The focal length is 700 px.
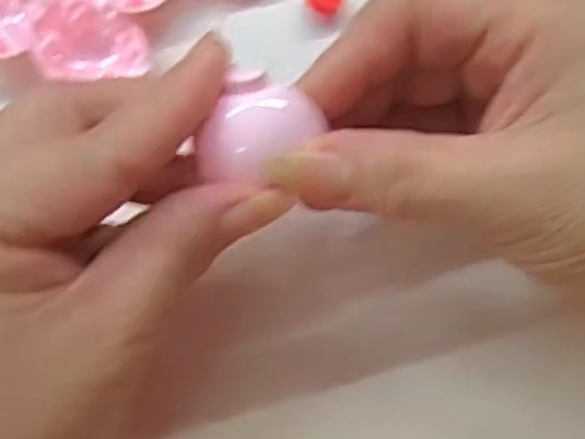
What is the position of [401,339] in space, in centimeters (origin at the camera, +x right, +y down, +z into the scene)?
(3.5, 3.9, 22.1)

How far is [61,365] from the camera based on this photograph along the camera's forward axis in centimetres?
15.0

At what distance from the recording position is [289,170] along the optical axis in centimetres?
16.9

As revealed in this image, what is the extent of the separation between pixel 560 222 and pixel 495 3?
0.172 ft

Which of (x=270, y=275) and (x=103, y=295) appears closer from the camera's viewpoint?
(x=103, y=295)

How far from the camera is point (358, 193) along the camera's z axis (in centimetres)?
17.0

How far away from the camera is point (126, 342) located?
15.9 cm

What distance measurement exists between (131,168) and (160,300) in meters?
0.030

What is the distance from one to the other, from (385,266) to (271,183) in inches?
2.74

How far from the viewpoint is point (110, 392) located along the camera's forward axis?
15.9 centimetres

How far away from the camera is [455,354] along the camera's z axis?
0.219 m

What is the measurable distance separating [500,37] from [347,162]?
1.79 inches

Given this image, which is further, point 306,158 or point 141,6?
point 141,6

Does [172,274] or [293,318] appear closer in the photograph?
[172,274]

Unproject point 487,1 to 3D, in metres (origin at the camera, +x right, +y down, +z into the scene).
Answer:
(0.045, -0.050, 0.164)

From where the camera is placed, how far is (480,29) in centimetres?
16.5

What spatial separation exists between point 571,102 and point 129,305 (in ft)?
0.356

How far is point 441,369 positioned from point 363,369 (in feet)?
0.082

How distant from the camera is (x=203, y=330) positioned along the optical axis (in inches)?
8.43

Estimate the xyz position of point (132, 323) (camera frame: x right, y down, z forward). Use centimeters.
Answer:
(-3.5, 2.4, 16.0)

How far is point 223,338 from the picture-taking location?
21.6 cm
